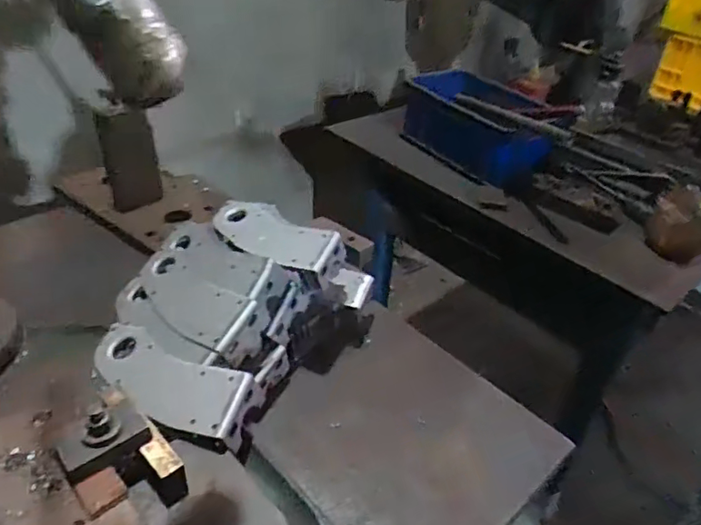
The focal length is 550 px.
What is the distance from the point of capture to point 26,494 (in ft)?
1.347

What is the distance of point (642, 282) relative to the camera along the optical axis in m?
0.975

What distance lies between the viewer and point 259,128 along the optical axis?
153.9cm

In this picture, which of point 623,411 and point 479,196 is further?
point 623,411

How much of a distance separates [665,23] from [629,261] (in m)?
0.939

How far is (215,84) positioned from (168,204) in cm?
68.0

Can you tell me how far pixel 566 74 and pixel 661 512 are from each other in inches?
40.58

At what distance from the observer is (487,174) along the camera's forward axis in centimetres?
106.2

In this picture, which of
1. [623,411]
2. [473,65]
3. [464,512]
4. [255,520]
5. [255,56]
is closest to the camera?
[255,520]

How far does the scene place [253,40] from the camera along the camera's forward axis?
144.8cm

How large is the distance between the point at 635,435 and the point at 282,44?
4.449ft

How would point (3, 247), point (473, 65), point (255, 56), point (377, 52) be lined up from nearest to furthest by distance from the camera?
point (3, 247)
point (255, 56)
point (377, 52)
point (473, 65)

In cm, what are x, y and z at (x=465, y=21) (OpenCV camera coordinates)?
(37.9, -79.7, 178.1)

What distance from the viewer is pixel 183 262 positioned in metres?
0.617

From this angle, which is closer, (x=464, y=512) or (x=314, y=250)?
(x=464, y=512)

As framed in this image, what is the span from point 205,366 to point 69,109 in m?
0.920

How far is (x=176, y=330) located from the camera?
54.7 cm

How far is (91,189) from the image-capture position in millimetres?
955

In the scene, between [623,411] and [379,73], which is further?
[379,73]

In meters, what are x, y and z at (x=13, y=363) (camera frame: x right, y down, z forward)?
(-0.324, 0.098, 0.551)

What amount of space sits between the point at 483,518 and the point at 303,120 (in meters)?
1.276

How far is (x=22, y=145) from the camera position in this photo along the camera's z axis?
3.879 feet

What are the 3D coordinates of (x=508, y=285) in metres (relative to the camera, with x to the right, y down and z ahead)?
(0.356, 0.052, 1.205)
